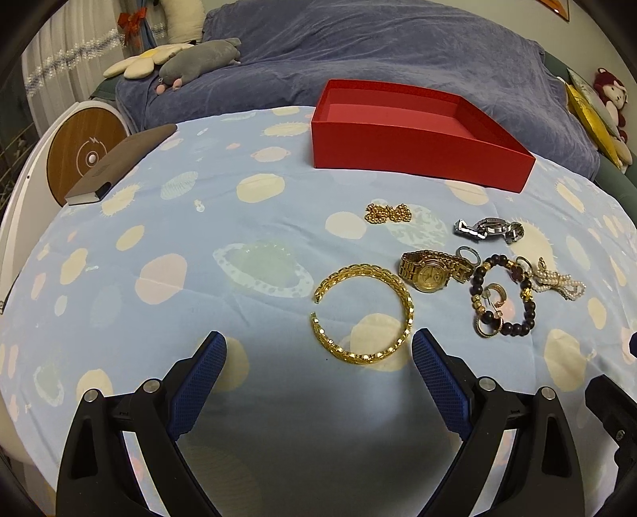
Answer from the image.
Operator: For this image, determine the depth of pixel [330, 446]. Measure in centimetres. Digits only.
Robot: 9
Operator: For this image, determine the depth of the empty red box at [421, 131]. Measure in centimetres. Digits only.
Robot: 18
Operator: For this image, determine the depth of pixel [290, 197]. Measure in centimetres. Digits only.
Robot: 20
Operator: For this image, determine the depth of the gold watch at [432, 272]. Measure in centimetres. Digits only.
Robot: 14
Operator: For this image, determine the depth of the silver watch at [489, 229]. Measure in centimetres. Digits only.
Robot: 16
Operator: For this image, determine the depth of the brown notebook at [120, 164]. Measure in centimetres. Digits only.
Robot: 26
